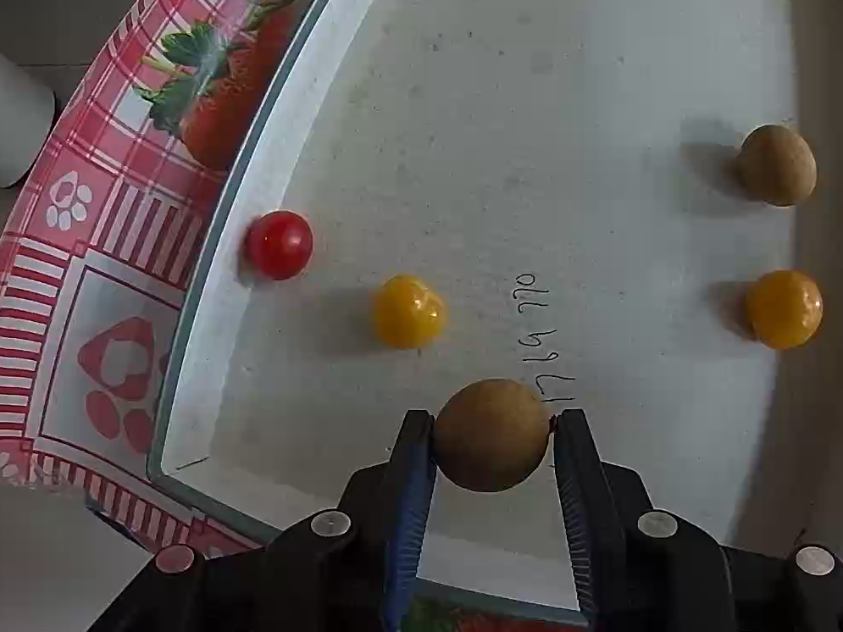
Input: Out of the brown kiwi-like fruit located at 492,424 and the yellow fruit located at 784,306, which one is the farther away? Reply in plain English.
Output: Comparing how far the brown kiwi-like fruit located at 492,424 and the yellow fruit located at 784,306 are from the camera, the farther is the yellow fruit.
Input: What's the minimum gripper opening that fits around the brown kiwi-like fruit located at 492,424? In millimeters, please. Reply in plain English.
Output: The width of the brown kiwi-like fruit located at 492,424 is 25mm.
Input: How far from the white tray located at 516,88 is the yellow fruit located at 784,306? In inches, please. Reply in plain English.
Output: Straight-line distance, the yellow fruit located at 784,306 to the white tray located at 516,88: 4.4in.
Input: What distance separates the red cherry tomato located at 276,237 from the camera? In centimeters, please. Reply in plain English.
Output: Measured from the camera, the red cherry tomato located at 276,237 is 14.0cm away.
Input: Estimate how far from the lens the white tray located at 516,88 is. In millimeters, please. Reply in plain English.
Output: Along the camera's viewing axis, the white tray located at 516,88 is 168mm out.
